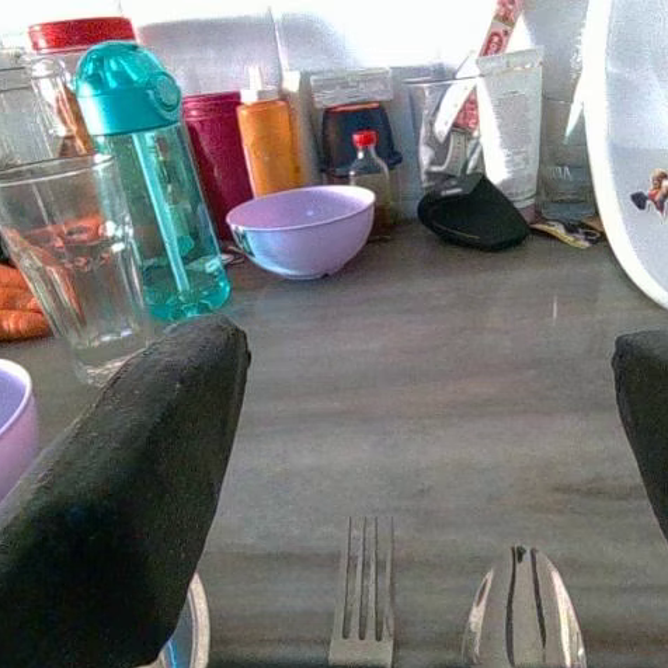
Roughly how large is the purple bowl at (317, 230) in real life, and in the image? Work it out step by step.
Actual size ~ 11.7 cm
Endpoints: (239, 244), (370, 222)
Size in pixels = sqrt((370 - 239)**2 + (244 - 222)**2) = 133 px
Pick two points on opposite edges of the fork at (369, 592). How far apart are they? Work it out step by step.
Actual size ~ 2.1 cm
Endpoints: (337, 588), (392, 595)
Size in pixels = sqrt((392 - 337)**2 + (595 - 588)**2) = 55 px
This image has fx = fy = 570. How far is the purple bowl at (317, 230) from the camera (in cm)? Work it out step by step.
Depth = focal length * actual size / size in pixels = 570 * 11.7 / 133 = 50.1 cm
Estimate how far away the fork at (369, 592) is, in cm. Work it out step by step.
Depth = focal length * actual size / size in pixels = 570 * 2.1 / 55 = 21.8 cm
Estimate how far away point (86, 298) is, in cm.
37.8
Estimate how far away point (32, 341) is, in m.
0.469
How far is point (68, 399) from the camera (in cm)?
37.7
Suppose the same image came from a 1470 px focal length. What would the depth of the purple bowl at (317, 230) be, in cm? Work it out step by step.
Depth = focal length * actual size / size in pixels = 1470 * 11.7 / 133 = 129.3 cm
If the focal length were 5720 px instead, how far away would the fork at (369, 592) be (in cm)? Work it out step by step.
Depth = focal length * actual size / size in pixels = 5720 * 2.1 / 55 = 218.4 cm
